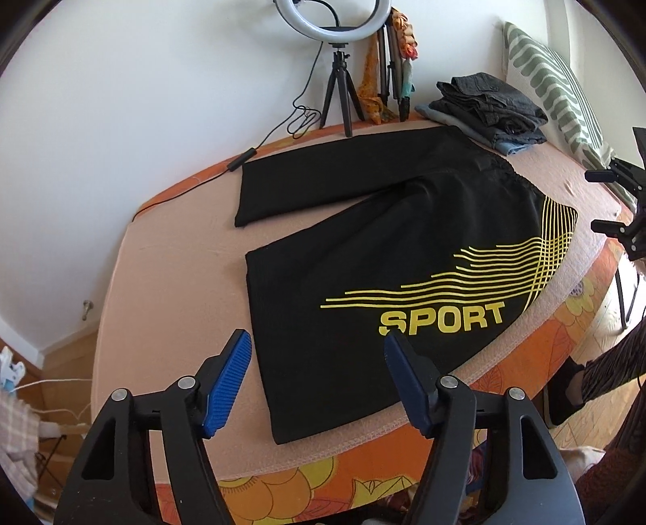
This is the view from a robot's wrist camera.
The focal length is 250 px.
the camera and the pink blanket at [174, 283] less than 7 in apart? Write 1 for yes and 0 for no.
0
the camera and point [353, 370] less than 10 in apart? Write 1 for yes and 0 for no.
1
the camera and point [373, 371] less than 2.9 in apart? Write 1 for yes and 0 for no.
0
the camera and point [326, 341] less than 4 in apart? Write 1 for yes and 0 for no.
0
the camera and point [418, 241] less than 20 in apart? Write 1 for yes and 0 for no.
1
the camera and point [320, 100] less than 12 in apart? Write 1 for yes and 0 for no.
0
